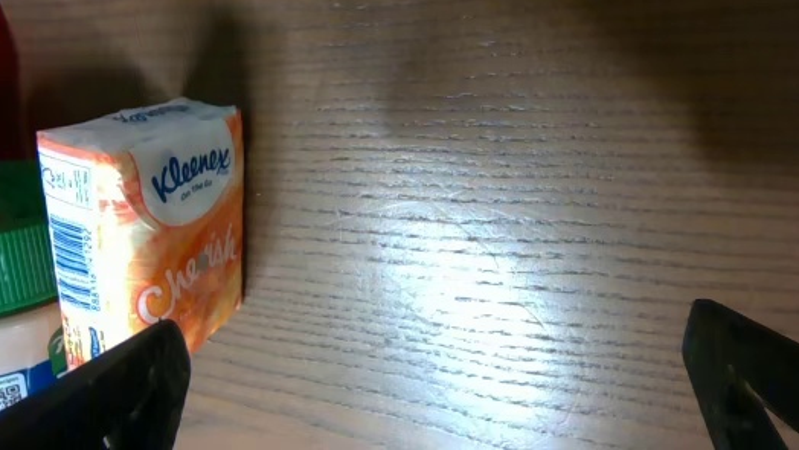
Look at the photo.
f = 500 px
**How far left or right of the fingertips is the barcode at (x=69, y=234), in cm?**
8.5cm to the left or so.

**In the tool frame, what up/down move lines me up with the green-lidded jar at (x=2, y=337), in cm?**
Shift 2.4cm down.

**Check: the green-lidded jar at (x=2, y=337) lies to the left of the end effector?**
yes

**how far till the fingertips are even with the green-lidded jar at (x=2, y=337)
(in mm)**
Around 29mm forward.

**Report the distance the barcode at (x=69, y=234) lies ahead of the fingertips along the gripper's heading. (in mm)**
29mm along the approach axis.

